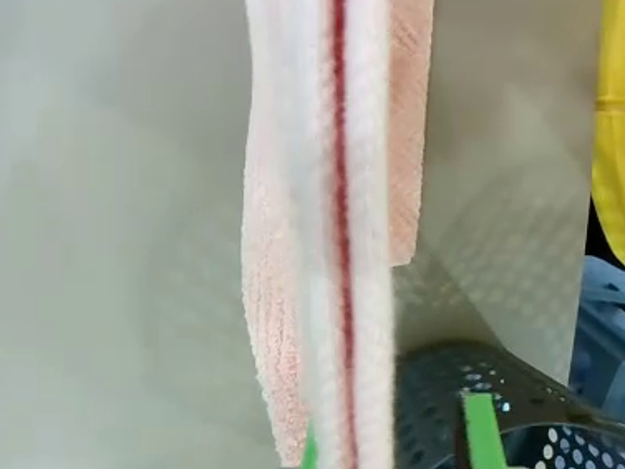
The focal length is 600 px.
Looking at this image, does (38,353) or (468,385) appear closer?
(468,385)

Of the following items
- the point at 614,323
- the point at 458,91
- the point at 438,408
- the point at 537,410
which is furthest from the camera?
the point at 614,323

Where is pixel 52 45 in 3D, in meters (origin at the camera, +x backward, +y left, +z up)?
(-0.445, 0.214, 0.155)

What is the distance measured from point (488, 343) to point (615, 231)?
175 millimetres

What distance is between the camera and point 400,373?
516 millimetres

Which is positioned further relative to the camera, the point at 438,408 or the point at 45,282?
the point at 45,282

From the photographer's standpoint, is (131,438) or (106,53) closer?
(106,53)

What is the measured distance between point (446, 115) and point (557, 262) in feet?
0.596

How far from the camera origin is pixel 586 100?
506 mm

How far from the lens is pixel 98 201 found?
47.8cm

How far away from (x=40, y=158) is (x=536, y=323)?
0.477 meters

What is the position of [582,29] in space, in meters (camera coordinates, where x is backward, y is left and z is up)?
(-0.491, -0.241, 0.193)

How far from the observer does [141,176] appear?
0.478 metres

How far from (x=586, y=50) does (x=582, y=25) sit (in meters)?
0.024

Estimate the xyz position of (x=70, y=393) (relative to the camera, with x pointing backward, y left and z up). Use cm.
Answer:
(-51.2, 22.6, -14.1)

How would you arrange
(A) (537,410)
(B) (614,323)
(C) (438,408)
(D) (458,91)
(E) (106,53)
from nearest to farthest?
(A) (537,410), (C) (438,408), (E) (106,53), (D) (458,91), (B) (614,323)

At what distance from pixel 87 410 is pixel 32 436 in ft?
0.228

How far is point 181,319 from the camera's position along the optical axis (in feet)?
1.669

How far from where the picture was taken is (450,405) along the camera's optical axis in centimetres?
40.5

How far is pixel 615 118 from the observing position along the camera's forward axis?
0.500 metres

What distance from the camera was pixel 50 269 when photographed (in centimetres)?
48.5

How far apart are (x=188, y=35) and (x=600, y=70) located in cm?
37.6

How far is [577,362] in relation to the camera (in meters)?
1.218
